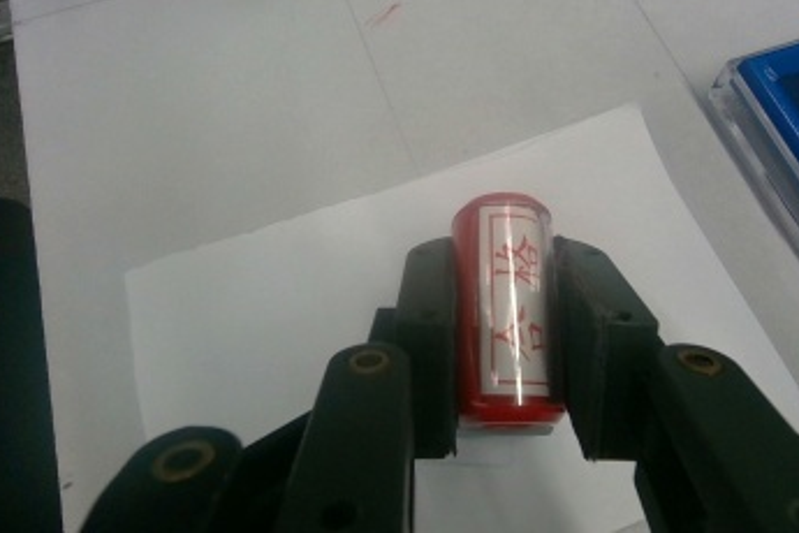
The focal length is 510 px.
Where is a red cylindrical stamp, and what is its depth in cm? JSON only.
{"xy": [501, 225], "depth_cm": 9.6}
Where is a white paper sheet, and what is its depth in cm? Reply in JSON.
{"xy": [248, 307], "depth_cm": 13.3}
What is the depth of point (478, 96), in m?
0.158
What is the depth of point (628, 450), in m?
0.077
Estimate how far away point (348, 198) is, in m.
0.146
